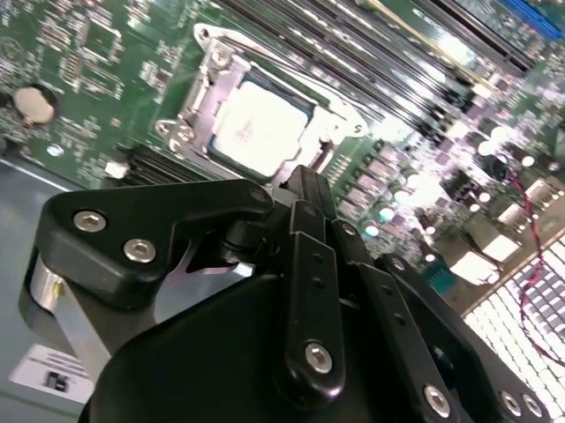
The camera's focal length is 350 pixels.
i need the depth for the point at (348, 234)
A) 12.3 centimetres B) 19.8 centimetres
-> A
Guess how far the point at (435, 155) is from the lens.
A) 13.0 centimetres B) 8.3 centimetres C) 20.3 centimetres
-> C
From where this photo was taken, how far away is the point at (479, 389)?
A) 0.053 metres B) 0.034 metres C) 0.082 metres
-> C
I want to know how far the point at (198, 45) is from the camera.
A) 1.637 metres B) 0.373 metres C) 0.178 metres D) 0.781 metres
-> C
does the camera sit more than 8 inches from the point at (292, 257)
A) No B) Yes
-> A
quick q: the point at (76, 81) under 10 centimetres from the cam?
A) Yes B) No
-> B
